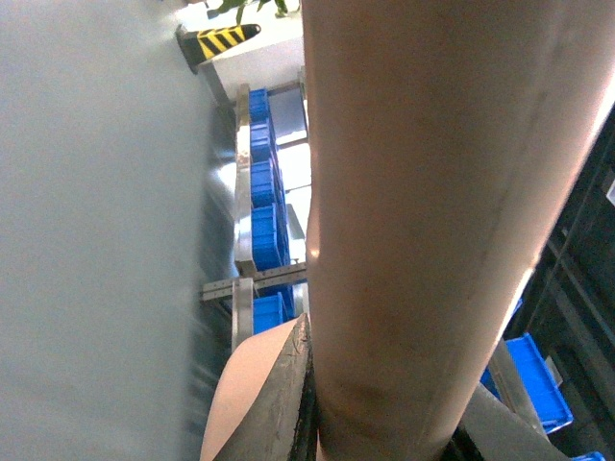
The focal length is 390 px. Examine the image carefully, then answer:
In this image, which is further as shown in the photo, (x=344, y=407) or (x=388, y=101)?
(x=344, y=407)

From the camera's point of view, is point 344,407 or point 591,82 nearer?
point 591,82

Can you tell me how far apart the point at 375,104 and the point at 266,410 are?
0.053m

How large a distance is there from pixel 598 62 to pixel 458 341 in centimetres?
3.8

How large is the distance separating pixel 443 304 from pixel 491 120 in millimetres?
25

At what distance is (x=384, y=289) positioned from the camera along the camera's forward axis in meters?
0.053

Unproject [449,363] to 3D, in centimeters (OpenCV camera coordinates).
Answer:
(2.0, 1.9, 5.8)

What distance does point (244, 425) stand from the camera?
0.217 feet

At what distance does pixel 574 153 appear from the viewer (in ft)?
0.149

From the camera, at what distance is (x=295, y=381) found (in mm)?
71

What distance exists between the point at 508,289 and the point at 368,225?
0.022 metres

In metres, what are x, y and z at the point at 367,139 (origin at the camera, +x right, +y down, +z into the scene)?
(0.006, -0.011, 0.045)

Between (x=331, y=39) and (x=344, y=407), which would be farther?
(x=344, y=407)

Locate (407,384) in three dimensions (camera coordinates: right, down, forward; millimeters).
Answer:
(14, 23, 60)

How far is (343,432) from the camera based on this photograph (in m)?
0.070

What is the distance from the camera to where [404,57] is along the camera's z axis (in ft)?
0.130

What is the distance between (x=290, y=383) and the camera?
7.1 centimetres

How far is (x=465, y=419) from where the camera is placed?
6.6cm

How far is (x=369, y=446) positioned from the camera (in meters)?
0.068
